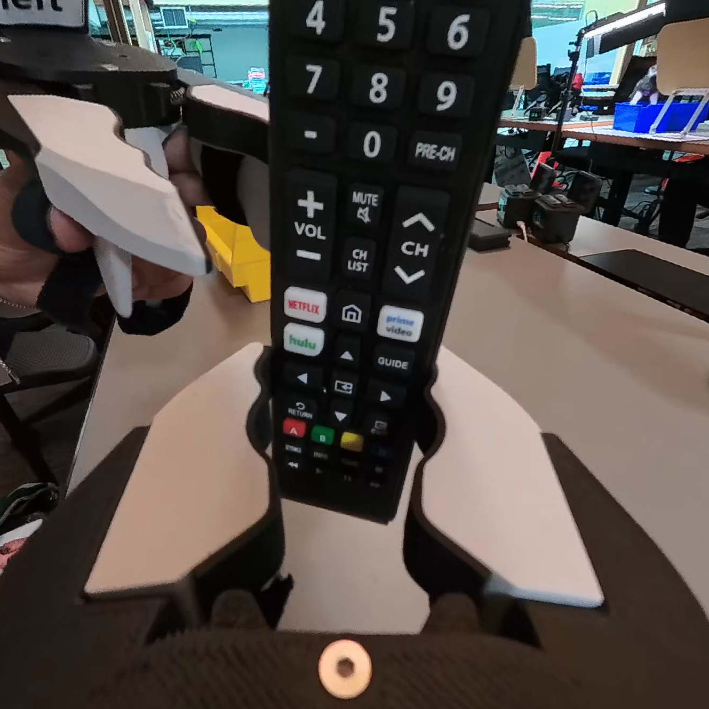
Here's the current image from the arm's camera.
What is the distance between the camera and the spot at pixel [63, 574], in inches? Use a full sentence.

Relative to the camera, the spot at pixel [63, 574] sits at a depth of 2.4 in.

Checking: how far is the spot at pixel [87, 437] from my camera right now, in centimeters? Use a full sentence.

Seen from the camera, the spot at pixel [87, 437] lies at a depth of 31.3 cm.

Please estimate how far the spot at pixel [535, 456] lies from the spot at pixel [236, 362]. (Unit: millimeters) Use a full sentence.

Measured point to point, the spot at pixel [535, 456] and the spot at pixel [236, 362] are 77 mm apart.

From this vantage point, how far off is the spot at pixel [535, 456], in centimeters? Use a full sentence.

The camera is separated from the spot at pixel [535, 456] by 8.7 cm.

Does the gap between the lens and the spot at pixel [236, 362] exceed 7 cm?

yes

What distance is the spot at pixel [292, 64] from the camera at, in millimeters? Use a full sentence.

In camera coordinates, the spot at pixel [292, 64] has a depth of 81 mm.

